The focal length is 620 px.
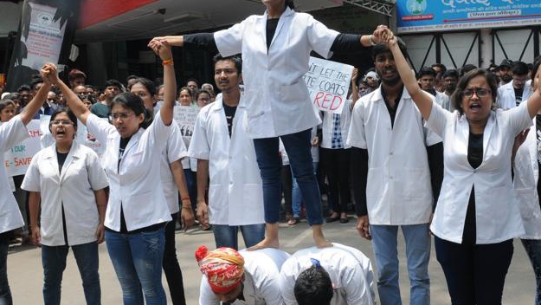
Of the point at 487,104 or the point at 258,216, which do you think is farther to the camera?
the point at 258,216

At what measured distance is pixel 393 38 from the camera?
12.0ft

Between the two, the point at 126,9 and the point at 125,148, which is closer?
the point at 125,148

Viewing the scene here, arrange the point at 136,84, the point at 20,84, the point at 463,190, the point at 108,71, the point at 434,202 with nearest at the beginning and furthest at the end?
the point at 463,190 < the point at 434,202 < the point at 136,84 < the point at 20,84 < the point at 108,71

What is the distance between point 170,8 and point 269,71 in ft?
32.8

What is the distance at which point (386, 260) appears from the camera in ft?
13.9

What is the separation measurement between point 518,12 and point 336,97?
15221 millimetres

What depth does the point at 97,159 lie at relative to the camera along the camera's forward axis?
207 inches

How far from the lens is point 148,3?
12.5 metres

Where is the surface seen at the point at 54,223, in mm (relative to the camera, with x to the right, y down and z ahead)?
(-1711, 566, 5057)

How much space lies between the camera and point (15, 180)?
8.70 meters

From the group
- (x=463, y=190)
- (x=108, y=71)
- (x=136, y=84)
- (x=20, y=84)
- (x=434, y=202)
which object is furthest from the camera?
(x=108, y=71)

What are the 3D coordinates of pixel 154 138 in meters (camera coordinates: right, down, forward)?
(-0.83, -0.10, 4.53)

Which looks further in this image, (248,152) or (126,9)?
(126,9)

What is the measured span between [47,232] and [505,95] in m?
4.66

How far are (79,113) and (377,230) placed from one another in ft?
7.91

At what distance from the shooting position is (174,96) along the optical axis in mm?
4407

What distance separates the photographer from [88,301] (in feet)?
16.8

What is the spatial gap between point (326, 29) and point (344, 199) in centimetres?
542

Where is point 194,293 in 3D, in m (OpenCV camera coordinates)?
(-0.72, 1.34, 5.98)

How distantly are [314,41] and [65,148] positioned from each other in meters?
2.42

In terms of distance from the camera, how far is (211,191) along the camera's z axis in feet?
16.7

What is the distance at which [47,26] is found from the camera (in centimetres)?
1282
